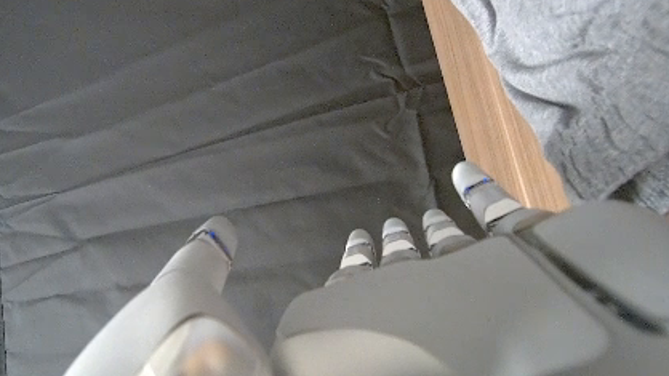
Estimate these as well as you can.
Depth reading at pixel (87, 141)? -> Roughly 55.9 cm
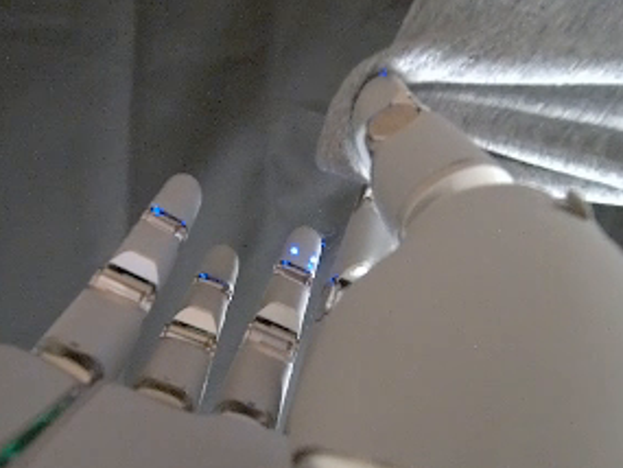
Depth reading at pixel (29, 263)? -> Roughly 32.7 cm
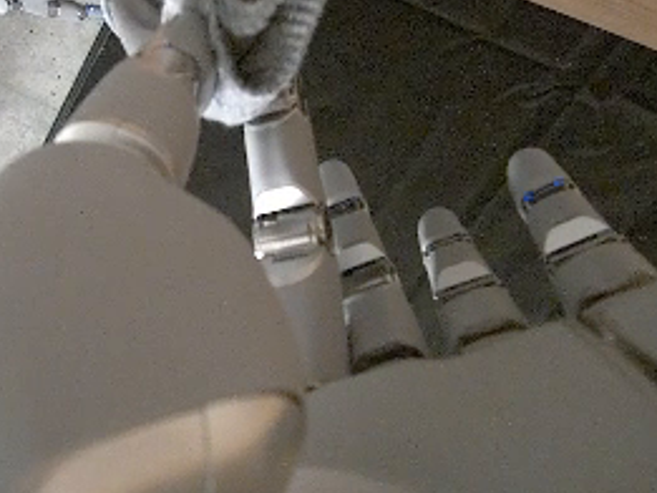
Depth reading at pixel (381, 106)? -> Roughly 67.2 cm
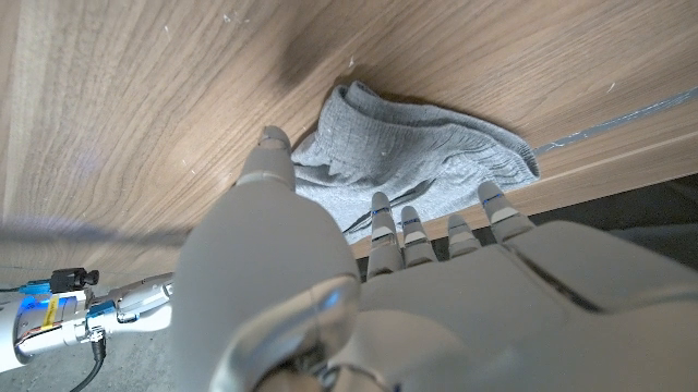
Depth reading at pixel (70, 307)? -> Roughly 29.3 cm
